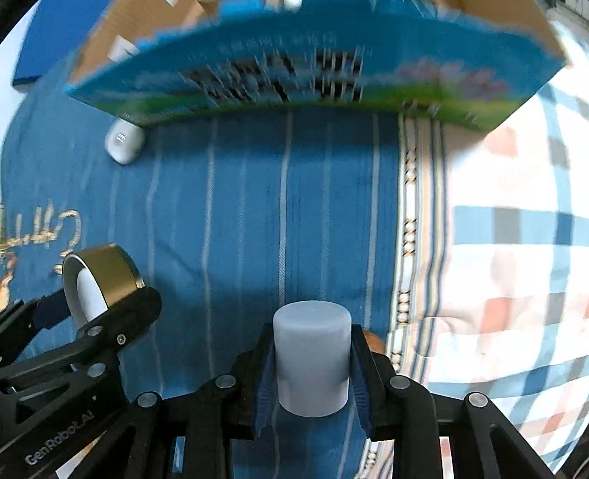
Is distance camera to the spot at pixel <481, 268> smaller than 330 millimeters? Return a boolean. True
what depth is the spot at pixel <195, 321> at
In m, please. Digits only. 0.209
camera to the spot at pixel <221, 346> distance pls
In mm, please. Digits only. 203
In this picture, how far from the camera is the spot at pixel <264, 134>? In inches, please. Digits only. 7.7
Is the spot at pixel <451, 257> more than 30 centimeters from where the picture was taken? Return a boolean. False
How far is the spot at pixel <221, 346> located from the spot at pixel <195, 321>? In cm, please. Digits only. 3.1
